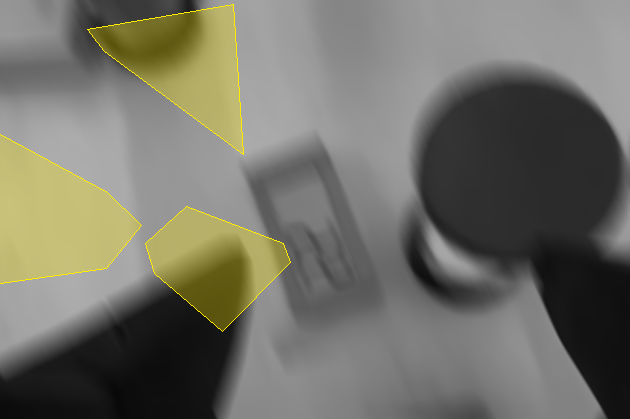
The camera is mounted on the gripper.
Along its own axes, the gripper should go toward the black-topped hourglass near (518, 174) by 0.027 meters right and 0.015 meters up.
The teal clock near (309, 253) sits 0.097 meters from the gripper's fingertips.
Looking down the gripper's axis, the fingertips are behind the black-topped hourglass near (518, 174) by 0.015 meters.
